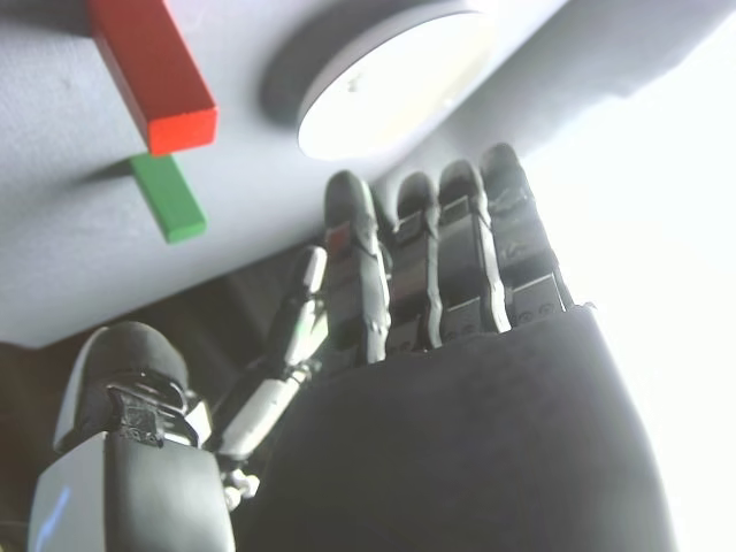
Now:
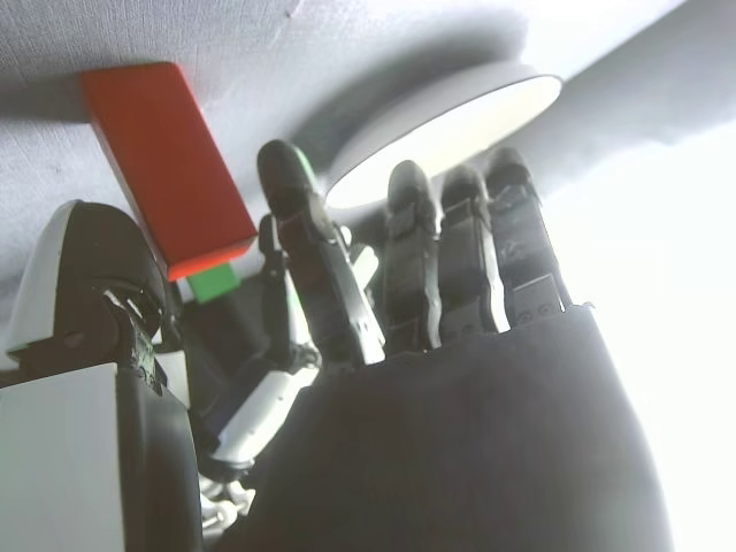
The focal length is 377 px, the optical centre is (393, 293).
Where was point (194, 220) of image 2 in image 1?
[168, 91]
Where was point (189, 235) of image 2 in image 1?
[163, 101]
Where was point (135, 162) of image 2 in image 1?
[123, 49]
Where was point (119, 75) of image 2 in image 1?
out of view
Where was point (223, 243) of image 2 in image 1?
[190, 109]
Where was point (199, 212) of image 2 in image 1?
[171, 85]
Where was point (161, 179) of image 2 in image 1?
[143, 61]
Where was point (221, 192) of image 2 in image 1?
[188, 73]
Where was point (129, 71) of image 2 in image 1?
out of view
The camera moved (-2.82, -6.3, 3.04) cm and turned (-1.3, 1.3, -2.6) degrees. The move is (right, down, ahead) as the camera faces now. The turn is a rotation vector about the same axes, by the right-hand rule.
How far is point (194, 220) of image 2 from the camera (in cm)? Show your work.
Same point in image 1: (168, 91)
Lens distortion: small
With the camera's turn undone = (168, 91) rotated by (1.3, -1.3, 2.6) degrees = (163, 66)
Parallax in y = 66 - 220 = -154 px
Pixels from centre = 66 - 293 = -227 px
Depth = (focal length · move down - pixels from centre · move ahead) / parallax = (377 · (-6.3) - (-227) · 3.04) / (-154) = (-2375.1 - (-690.08)) / (-154) = -1685.02 / (-154) = 10.9 cm
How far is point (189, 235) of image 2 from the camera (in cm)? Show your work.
Same point in image 1: (163, 101)
Lens distortion: small
With the camera's turn undone = (163, 101) rotated by (1.3, -1.3, 2.6) degrees = (158, 77)
Parallax in y = 77 - 235 = -158 px
Pixels from centre = 77 - 293 = -216 px
Depth = (focal length · move down - pixels from centre · move ahead) / parallax = (377 · (-6.3) - (-216) · 3.04) / (-158) = (-2375.1 - (-656.64)) / (-158) = -1718.46 / (-158) = 10.9 cm
